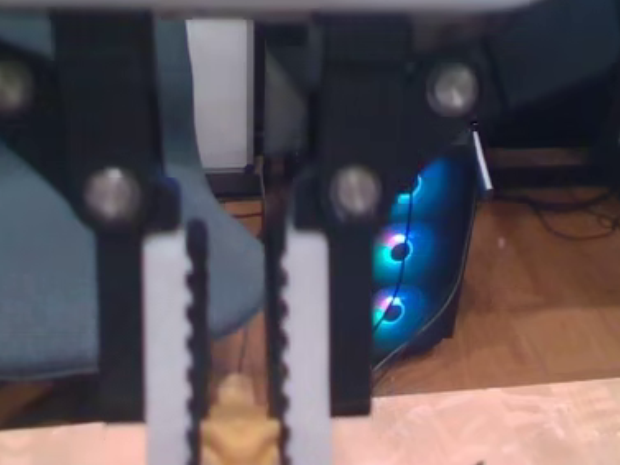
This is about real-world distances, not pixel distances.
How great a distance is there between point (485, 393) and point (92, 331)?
606mm

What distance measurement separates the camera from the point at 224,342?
6.423 ft

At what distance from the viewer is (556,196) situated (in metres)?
2.60

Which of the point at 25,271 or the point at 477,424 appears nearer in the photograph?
the point at 477,424

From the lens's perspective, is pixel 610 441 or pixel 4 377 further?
pixel 4 377

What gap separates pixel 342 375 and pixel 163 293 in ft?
0.09

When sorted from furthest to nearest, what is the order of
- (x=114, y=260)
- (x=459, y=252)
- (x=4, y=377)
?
(x=459, y=252)
(x=4, y=377)
(x=114, y=260)

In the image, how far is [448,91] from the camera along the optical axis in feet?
0.46

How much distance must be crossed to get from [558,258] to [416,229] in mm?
664

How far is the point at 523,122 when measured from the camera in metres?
2.59

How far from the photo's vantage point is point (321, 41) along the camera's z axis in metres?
0.13

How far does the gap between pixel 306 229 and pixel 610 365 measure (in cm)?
198.5

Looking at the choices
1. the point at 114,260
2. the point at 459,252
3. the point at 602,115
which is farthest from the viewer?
the point at 602,115

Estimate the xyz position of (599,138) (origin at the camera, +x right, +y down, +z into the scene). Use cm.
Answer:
(74.0, -23.9, 257.4)

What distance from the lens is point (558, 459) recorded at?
72.4cm

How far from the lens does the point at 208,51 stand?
7.037 feet

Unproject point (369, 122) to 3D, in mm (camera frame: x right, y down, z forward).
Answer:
(8, -15, 134)

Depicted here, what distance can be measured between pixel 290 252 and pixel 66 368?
1.12 metres

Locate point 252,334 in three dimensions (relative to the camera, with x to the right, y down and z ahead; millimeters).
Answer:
(-114, 202, 1984)

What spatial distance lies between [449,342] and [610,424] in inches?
50.71

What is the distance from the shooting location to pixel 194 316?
14.1 cm

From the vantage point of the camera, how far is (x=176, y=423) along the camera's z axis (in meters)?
0.14
